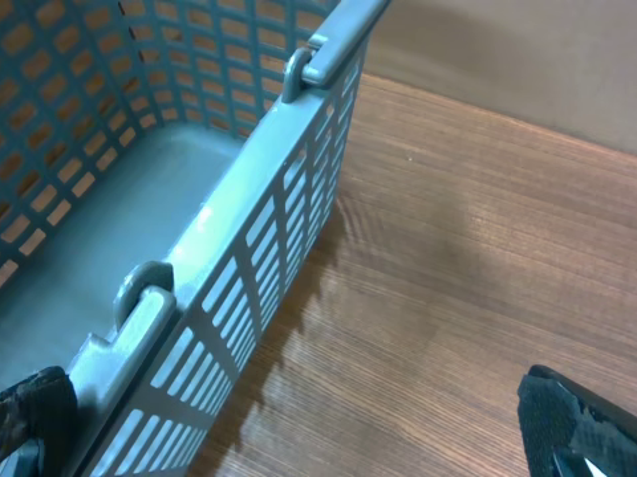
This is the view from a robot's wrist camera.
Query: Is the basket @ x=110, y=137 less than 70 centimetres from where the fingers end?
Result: yes
